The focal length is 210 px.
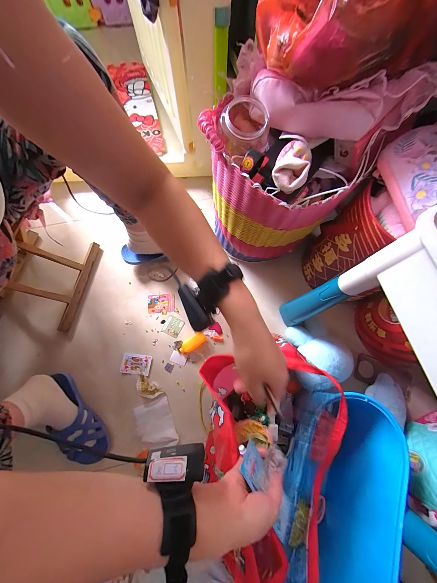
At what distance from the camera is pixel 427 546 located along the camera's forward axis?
0.33m

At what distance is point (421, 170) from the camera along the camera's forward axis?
0.35 meters

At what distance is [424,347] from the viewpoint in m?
0.26

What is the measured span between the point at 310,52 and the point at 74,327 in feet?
2.68

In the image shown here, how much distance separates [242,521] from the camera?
0.803 feet

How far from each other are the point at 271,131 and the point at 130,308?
0.61m

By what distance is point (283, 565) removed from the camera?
0.31 meters

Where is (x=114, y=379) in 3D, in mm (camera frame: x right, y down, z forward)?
(-307, 260, 612)

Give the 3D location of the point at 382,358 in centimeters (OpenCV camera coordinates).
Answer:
(49.2, 20.1, 62.3)

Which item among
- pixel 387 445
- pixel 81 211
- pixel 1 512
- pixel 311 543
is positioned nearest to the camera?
pixel 1 512

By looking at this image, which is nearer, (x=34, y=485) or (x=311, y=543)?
(x=34, y=485)

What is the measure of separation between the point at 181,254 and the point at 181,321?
43.4 cm

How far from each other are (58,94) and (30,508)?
14.21 inches

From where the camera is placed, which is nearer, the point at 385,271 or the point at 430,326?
the point at 430,326

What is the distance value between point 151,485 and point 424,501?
595 mm

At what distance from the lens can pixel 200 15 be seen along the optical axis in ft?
1.42

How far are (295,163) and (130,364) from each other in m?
0.65

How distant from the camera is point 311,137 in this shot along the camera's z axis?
16.54 inches

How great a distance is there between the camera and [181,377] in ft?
2.04

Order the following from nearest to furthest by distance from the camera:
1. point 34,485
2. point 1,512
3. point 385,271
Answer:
point 1,512 < point 34,485 < point 385,271

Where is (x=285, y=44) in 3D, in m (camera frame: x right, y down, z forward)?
(0.100, -0.370, 0.312)

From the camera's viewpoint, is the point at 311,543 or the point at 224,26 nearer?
the point at 311,543

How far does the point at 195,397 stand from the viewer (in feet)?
1.97
